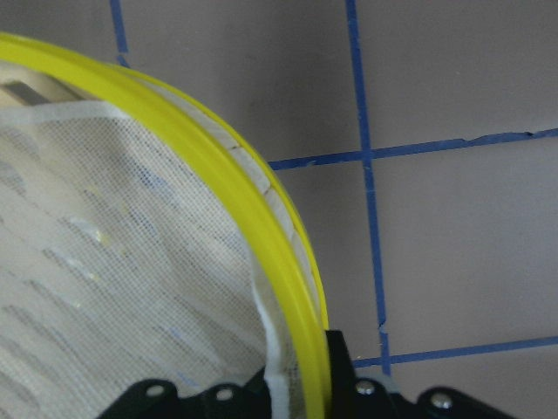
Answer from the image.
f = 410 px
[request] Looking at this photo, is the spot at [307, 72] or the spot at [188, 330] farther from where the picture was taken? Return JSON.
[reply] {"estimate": "spot at [307, 72]"}
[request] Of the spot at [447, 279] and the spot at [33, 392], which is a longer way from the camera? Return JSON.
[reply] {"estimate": "spot at [447, 279]"}
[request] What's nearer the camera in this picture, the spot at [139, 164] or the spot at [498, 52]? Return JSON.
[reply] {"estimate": "spot at [139, 164]"}
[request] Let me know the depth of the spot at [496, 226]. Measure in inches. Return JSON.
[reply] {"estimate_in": 17.4}
